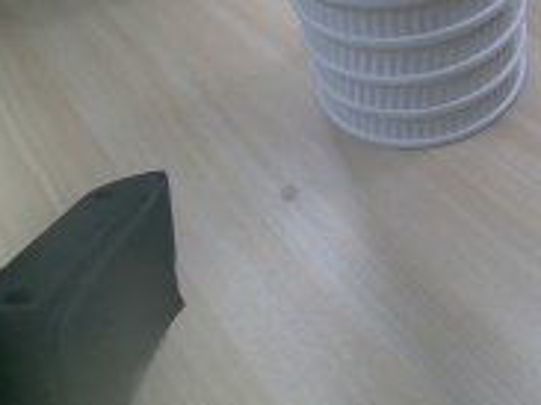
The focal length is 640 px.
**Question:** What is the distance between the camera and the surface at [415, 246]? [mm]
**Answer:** 193 millimetres.

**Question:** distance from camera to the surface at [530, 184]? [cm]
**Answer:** 19.4 centimetres.

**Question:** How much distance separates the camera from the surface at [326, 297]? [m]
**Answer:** 0.192 metres.

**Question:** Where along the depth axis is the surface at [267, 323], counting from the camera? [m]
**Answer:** 0.192 metres.

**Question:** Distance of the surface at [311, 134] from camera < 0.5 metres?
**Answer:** Yes.

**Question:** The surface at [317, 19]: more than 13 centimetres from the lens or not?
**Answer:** Yes.

